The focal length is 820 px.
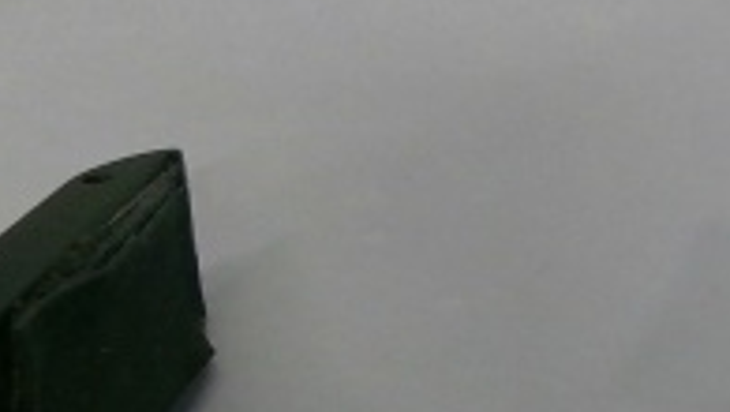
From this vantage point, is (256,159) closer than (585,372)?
No

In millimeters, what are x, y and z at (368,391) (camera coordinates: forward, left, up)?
(99, -1, -22)

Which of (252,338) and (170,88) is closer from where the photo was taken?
(252,338)

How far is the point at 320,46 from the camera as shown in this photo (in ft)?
0.431

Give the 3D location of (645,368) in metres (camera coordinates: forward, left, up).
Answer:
(0.096, -0.035, -0.020)

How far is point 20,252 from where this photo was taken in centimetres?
7.3

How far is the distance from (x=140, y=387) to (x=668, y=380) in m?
0.060

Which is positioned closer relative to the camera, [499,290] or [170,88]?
[499,290]

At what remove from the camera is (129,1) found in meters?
0.140

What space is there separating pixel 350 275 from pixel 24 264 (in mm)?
45

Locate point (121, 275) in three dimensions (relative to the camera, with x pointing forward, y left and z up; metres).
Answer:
(0.077, 0.022, -0.006)

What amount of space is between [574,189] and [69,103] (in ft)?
0.250

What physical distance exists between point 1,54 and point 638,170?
0.100 metres

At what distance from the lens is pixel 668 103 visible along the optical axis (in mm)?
119

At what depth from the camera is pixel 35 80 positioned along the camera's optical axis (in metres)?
0.132

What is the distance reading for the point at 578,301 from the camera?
0.336 ft

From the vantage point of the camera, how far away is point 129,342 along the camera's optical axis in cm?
7.8

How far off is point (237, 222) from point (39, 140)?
0.034 m

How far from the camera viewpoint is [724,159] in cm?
11.3

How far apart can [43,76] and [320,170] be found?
0.156 feet

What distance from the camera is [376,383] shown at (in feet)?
0.325
